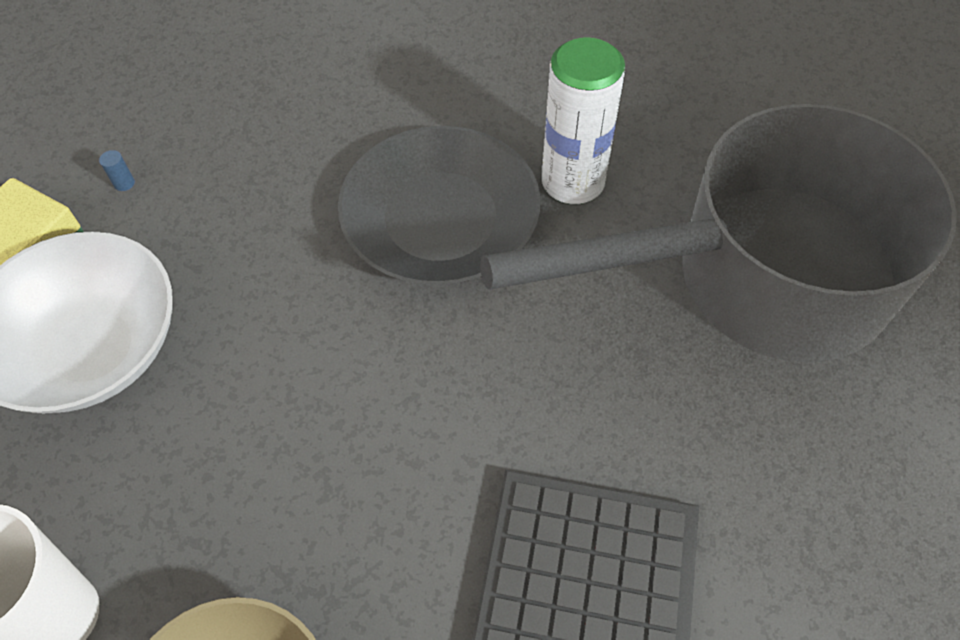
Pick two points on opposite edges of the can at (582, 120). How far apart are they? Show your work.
True size ≈ 5.1 cm
Edges: (546, 118), (614, 123)
Size in the image = √((614 - 546)² + (123 - 118)²) = 68 px
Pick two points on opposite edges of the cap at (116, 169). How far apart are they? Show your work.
True size ≈ 3.4 cm
Edges: (106, 152), (128, 189)
Size in the image = √((128 - 106)² + (189 - 152)²) = 43 px
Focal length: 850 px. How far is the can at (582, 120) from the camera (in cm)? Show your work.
Distance from the camera = focal length × true size / size in the image = 850 × 5.1 / 68 = 63.8 cm
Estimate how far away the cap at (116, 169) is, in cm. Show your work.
Distance from the camera = focal length × true size / size in the image = 850 × 3.4 / 43 = 67.2 cm
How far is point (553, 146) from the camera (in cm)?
65.8
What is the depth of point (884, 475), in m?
0.581
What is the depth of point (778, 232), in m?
0.684
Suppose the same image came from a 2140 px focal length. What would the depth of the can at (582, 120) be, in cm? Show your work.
Distance from the camera = focal length × true size / size in the image = 2140 × 5.1 / 68 = 160.5 cm
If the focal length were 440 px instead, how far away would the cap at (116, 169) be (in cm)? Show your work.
Distance from the camera = focal length × true size / size in the image = 440 × 3.4 / 43 = 34.8 cm
